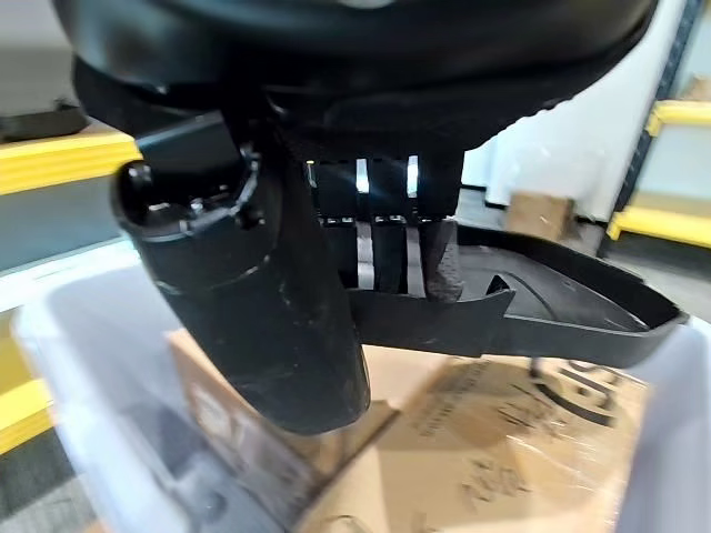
the depth at the surface at x=321, y=293?
74 mm
The surface at x=370, y=249 is how far from the camera?
115 mm
More than 48 mm between the camera and the surface at x=294, y=191?
Yes
Length of the straight line joining the surface at x=370, y=249 and the surface at x=473, y=141?
53 mm
